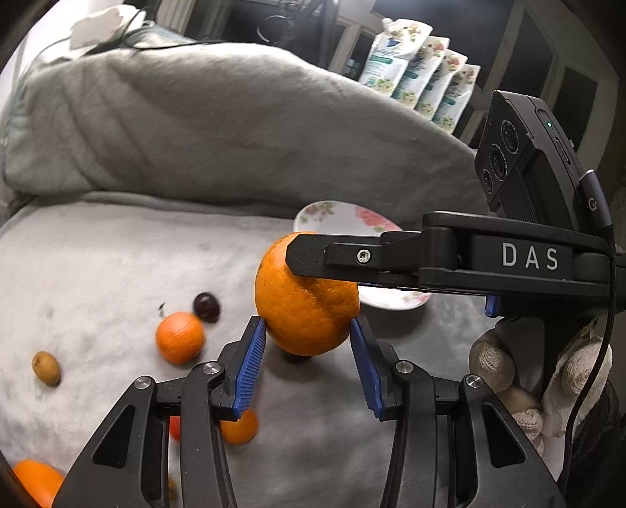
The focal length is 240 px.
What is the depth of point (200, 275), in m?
0.204
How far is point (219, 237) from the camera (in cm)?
24.7
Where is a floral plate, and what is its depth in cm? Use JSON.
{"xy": [327, 217], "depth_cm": 30.7}
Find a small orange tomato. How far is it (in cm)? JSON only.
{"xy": [235, 433], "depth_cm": 10.9}
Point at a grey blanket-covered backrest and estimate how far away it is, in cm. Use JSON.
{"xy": [250, 127], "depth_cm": 21.3}
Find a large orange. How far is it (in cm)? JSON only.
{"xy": [307, 314], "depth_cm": 11.4}
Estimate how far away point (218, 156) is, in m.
0.227
